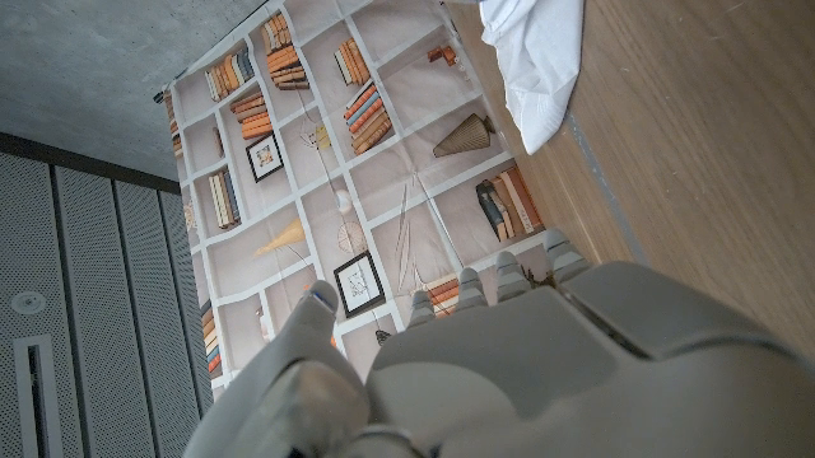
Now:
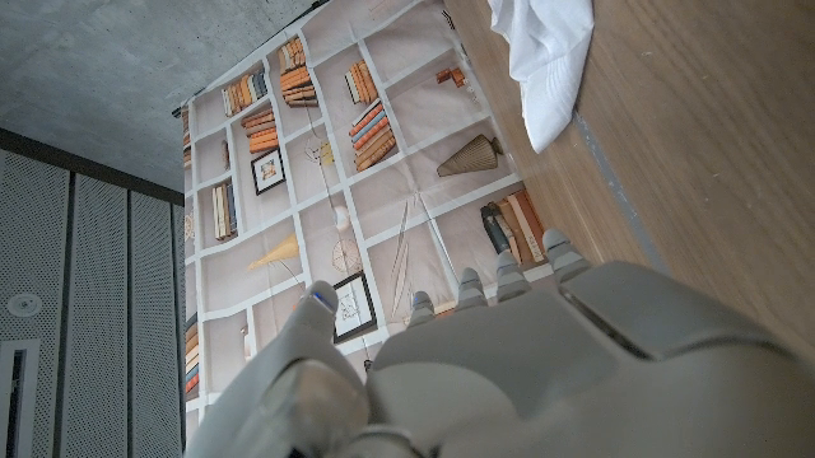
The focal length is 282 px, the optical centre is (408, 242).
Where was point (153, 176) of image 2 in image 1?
[135, 163]
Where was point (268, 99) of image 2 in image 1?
[256, 82]
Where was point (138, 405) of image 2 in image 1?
[154, 388]
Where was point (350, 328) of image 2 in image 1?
[360, 304]
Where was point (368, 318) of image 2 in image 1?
[377, 293]
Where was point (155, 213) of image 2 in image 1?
[142, 201]
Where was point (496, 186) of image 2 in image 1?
[489, 164]
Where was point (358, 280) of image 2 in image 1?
[364, 259]
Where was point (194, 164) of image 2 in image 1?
[185, 153]
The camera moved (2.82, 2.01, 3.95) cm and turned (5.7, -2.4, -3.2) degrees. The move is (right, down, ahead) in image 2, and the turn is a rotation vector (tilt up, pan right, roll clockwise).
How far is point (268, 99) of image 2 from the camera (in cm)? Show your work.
Same point in image 1: (256, 82)
Lens distortion: small, but non-square pixels can throw off triangulation
Estimated depth ≈ 80.1 cm
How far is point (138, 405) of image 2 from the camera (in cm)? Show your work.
Same point in image 1: (154, 388)
Lens distortion: small, but non-square pixels can throw off triangulation
Estimated depth ≈ 106.7 cm
